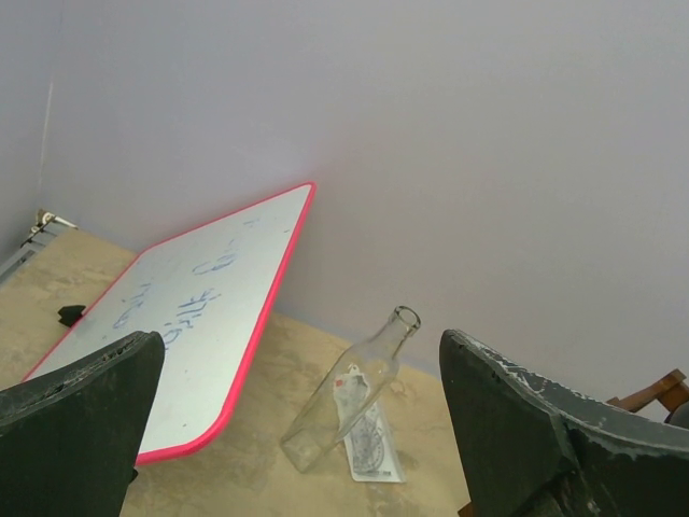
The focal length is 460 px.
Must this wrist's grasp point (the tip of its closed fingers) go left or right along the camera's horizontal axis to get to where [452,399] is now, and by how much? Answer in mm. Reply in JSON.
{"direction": "right", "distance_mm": 46}

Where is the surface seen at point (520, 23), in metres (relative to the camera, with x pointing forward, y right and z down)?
(0.508, 0.190, -0.254)

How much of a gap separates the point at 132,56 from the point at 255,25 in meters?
0.159

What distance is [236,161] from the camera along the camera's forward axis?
61.6cm

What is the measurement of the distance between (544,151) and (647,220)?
0.181 m

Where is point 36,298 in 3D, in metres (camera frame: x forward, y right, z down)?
(0.564, -0.391, 0.051)

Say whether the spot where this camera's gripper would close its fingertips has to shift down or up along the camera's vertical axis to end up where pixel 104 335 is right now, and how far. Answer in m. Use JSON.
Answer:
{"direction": "down", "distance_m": 0.054}

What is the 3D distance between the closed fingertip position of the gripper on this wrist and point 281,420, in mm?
496

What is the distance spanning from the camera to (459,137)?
1.900ft

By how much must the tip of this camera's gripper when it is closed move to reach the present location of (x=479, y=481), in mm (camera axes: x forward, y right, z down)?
(-35, 47, 28)

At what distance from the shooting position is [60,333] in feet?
1.785

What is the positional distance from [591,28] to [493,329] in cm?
43.4

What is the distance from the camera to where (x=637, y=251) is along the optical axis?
655mm

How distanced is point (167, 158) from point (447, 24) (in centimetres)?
39.0

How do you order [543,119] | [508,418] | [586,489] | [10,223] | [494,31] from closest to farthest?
[586,489]
[508,418]
[494,31]
[543,119]
[10,223]

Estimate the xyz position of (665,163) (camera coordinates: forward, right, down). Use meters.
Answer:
(0.583, 0.394, -0.117)

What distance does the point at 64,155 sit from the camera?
62.9 cm

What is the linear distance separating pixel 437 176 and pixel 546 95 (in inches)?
6.04

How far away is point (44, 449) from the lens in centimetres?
8.4

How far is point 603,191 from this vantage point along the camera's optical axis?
60.7 cm

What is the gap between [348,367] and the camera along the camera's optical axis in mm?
475

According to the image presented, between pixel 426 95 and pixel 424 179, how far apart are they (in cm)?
10.7

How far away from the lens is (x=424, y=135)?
58.1cm

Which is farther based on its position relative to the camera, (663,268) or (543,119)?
(663,268)

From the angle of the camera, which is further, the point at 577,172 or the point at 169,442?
the point at 577,172

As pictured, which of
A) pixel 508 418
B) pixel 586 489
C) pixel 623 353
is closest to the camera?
pixel 586 489

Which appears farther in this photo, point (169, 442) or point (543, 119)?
point (543, 119)
